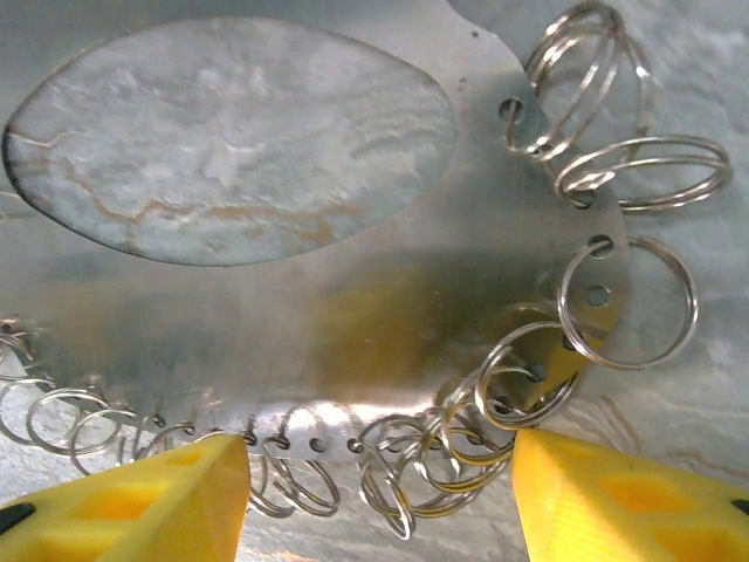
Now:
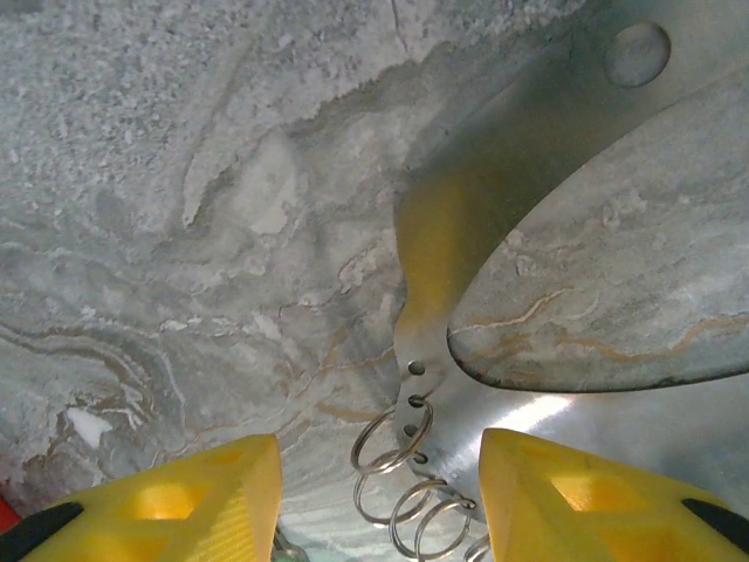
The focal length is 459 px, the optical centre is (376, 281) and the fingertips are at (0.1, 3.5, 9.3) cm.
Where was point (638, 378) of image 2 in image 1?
[111, 234]
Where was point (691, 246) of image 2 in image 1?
[155, 133]
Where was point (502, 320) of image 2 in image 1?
[34, 139]
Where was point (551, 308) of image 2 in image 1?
[67, 144]
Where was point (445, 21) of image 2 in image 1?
out of view
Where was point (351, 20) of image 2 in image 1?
out of view
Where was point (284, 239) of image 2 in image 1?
out of view
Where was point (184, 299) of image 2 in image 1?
out of view
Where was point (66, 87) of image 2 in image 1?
out of view
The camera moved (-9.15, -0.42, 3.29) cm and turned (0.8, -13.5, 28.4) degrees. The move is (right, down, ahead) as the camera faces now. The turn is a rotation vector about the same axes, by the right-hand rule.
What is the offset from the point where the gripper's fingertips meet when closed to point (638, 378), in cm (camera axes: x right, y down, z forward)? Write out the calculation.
In image 1: (111, 234)
Lens distortion: small
With the camera's turn undone = (111, 234) rotated by (-0.8, 13.5, -28.4) degrees = (246, 339)
Disparity in x = 246 − 638 = -392 px
Pixels from centre = 246 − 376 = -130 px
Depth = (focal length × move right − pixels from centre × move ahead) / disparity = (459 × (-9.15) − (-130) × 3.29) / (-392) = (-4199.85 − (-427.7)) / (-392) = -3772.15 / (-392) = 9.6 cm
Right of the camera = (x − centre x) × depth / focal length = (638 − 376) × 9.6 / 459 = 5.5 cm
Down from the camera = (y − centre y) × depth / focal length = (378 − 281) × 9.6 / 459 = 2.0 cm
From the fingertips = (right, down, depth) − fingertips = (5.5, 2.0, 9.6) − (0.1, 3.5, 9.3) = (5.4, -1.5, 0.3) cm
Between the fingers? no
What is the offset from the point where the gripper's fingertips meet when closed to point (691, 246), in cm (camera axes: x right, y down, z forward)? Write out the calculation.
In image 1: (155, 133)
Lens distortion: small
With the camera's turn undone = (155, 133) rotated by (-0.8, 13.5, -28.4) degrees = (236, 239)
Disparity in x = 236 − 691 = -455 px
Pixels from centre = 236 − 376 = -140 px
Depth = (focal length × move right − pixels from centre × move ahead) / disparity = (459 × (-9.15) − (-140) × 3.29) / (-455) = (-4199.85 − (-460.6)) / (-455) = -3739.25 / (-455) = 8.2 cm
Right of the camera = (x − centre x) × depth / focal length = (691 − 376) × 8.2 / 459 = 5.6 cm
Down from the camera = (y − centre y) × depth / focal length = (246 − 281) × 8.2 / 459 = -0.6 cm
From the fingertips = (right, down, depth) − fingertips = (5.6, -0.6, 8.2) − (0.1, 3.5, 9.3) = (5.5, -4.1, -1.1) cm
Between the fingers? no
